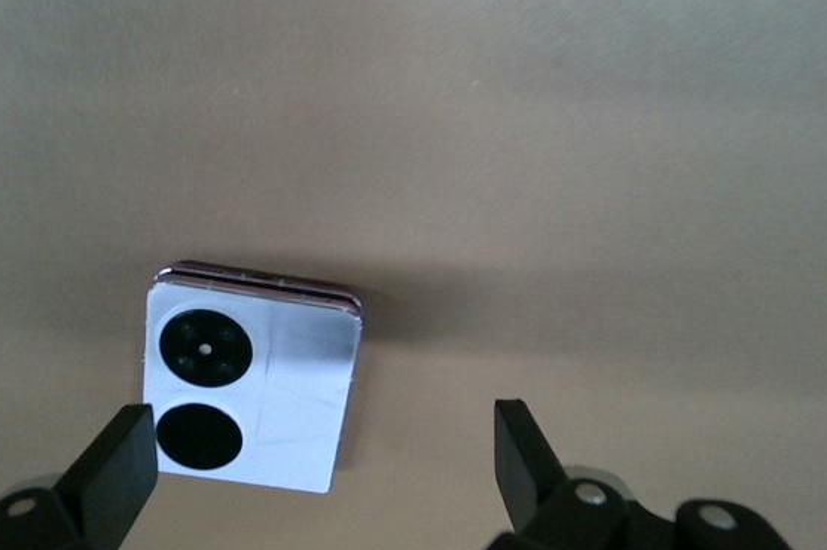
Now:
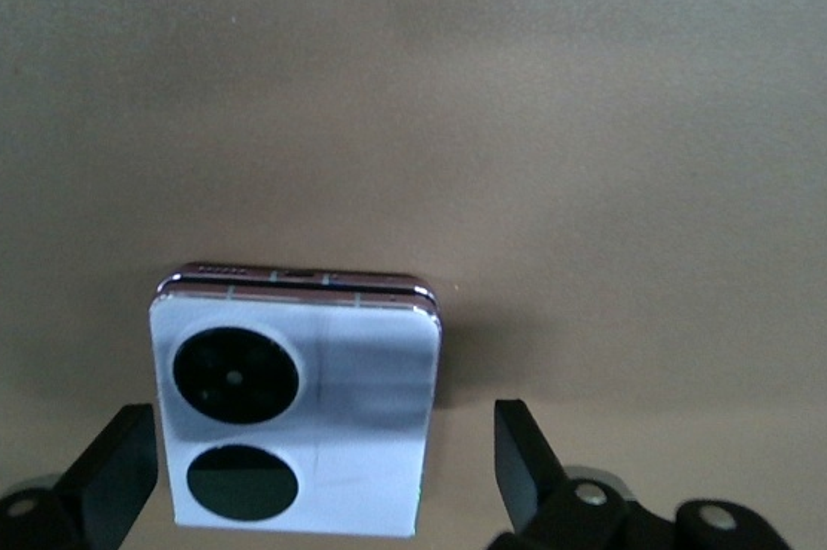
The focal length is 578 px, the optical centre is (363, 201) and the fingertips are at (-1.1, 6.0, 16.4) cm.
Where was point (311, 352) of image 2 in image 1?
[264, 335]
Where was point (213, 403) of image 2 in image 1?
[186, 368]
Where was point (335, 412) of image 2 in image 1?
[277, 384]
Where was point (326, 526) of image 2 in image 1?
[261, 479]
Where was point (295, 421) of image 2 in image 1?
[246, 388]
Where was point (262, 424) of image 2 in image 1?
[221, 388]
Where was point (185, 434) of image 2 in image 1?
[161, 392]
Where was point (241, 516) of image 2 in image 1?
[196, 465]
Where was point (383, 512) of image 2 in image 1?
[306, 470]
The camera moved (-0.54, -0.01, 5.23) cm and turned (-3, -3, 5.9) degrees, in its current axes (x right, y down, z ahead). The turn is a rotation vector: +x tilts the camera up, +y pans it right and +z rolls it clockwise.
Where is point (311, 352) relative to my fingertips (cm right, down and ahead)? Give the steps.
In image 1: (264, 335)
Lens distortion: small
Corrected for the turn = (264, 335) rotated by (3, 3, -5.9) degrees = (308, 310)
Shift in y = 310 - 352 = -42 px
Pixels from centre = 310 - 201 = 109 px
Depth = (focal length × move down - pixels from centre × move ahead) / shift = (578 × (-0.01) - 109 × 5.23) / (-42) = (-5.78 - 570.07) / (-42) = -575.85 / (-42) = 13.7 cm
Right of the camera = (x - centre x) × depth / focal length = (311 - 363) × 13.7 / 578 = -1.2 cm
Down from the camera = (y - centre y) × depth / focal length = (352 - 201) × 13.7 / 578 = 3.6 cm
Offset = (right, down, depth) - fingertips = (-1.2, 3.6, 13.7) - (-1.1, 6.0, 16.4) = (-0.1, -2.4, -2.7) cm
Would the fingertips close on that exact spot? no
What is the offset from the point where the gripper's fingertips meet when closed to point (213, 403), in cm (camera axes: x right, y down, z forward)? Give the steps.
In image 1: (186, 368)
Lens distortion: small
Corrected for the turn = (186, 368) rotated by (3, 3, -5.9) degrees = (237, 349)
Shift in y = 349 - 403 = -54 px
Pixels from centre = 349 - 201 = 148 px
Depth = (focal length × move down - pixels from centre × move ahead) / shift = (578 × (-0.01) - 148 × 5.23) / (-54) = (-5.78 - 774.04) / (-54) = -779.82 / (-54) = 14.4 cm
Right of the camera = (x - centre x) × depth / focal length = (213 - 363) × 14.4 / 578 = -3.7 cm
Down from the camera = (y - centre y) × depth / focal length = (403 - 201) × 14.4 / 578 = 5.0 cm
Offset = (right, down, depth) - fingertips = (-3.7, 5.0, 14.4) - (-1.1, 6.0, 16.4) = (-2.6, -1.0, -2.0) cm
Would the fingertips close on that exact spot? maybe
